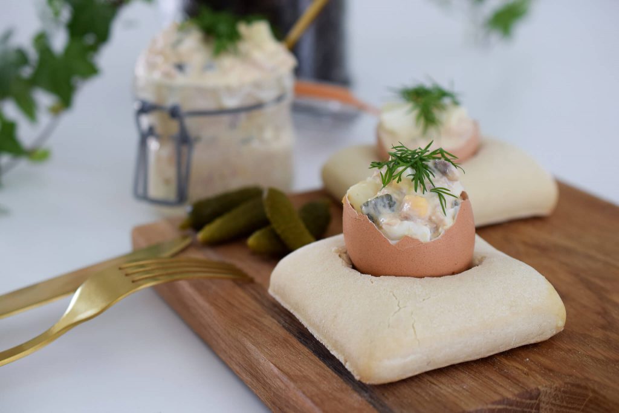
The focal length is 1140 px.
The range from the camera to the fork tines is 43 centimetres.
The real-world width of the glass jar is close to 8 centimetres.
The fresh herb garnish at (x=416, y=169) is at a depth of 39 centimetres.
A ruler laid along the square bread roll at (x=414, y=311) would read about 10 centimetres.
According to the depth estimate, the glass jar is 52 centimetres from the camera.
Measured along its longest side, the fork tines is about 5 centimetres.
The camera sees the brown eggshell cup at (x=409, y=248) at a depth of 39 centimetres.
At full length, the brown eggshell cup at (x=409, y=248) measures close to 4 centimetres.
